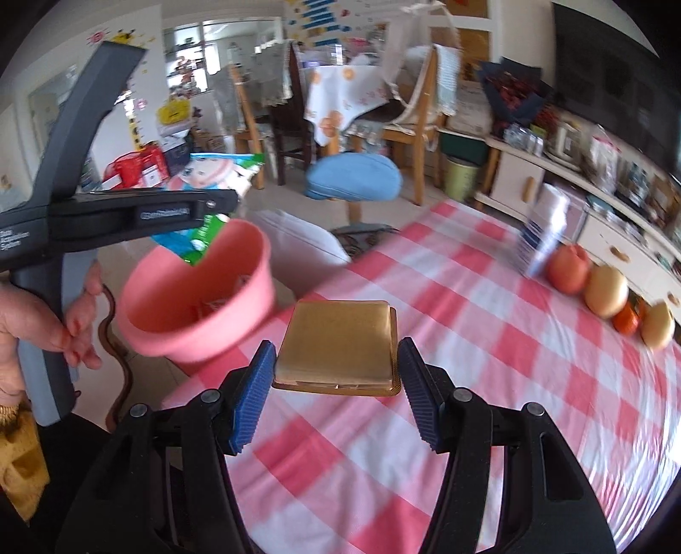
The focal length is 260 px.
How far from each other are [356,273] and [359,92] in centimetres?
117.8

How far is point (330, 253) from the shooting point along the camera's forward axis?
370 millimetres

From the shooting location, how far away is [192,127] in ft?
7.89

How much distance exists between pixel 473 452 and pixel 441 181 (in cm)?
175.0

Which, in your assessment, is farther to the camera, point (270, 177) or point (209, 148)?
point (209, 148)

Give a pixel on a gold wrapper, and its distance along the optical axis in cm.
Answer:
(340, 341), 12.3 cm

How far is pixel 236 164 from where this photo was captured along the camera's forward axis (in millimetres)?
181

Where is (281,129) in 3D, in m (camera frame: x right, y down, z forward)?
(-0.333, -0.903, 1.375)

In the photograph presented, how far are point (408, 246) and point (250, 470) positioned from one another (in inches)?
13.59

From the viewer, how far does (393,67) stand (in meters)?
0.90

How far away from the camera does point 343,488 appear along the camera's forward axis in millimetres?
156

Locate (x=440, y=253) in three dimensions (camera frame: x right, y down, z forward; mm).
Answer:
(151, -37, 361)

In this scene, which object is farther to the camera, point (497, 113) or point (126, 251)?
point (126, 251)

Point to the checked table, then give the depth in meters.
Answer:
(489, 341), 0.247 meters

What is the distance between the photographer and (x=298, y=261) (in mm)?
405

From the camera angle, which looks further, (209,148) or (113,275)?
(209,148)

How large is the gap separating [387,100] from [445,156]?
53.5 centimetres

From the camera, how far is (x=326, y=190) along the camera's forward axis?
66.4cm

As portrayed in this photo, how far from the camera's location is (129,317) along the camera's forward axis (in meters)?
0.24
